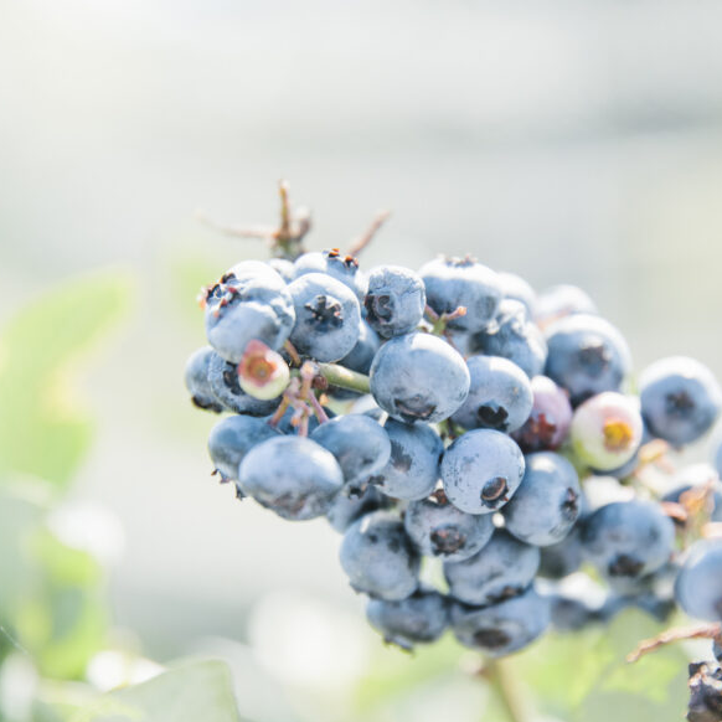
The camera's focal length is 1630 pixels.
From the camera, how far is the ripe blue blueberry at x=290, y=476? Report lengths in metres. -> 0.218
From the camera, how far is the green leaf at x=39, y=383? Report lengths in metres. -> 0.319
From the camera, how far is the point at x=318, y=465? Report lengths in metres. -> 0.218
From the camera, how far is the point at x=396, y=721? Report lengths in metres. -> 0.415
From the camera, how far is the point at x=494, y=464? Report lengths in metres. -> 0.233
